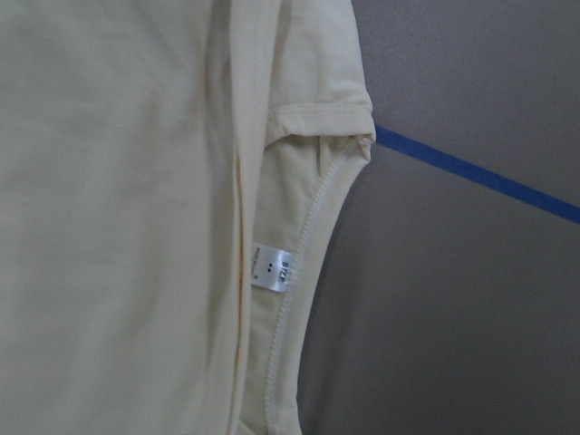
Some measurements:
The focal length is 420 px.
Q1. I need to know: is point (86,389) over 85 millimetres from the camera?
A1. yes

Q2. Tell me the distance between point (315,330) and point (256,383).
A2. 3.9 centimetres

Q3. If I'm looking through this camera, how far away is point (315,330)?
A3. 21.8 centimetres

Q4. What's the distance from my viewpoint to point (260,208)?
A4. 21.7 centimetres

